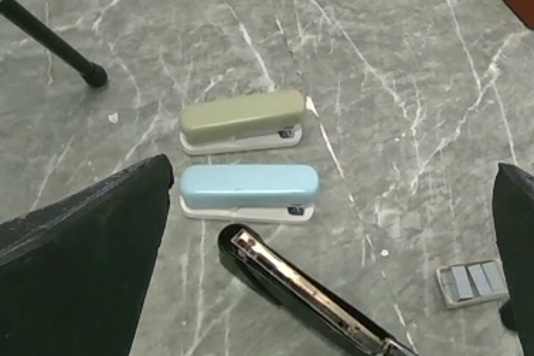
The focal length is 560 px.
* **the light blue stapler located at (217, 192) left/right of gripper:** left
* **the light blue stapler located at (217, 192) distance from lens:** 16 inches
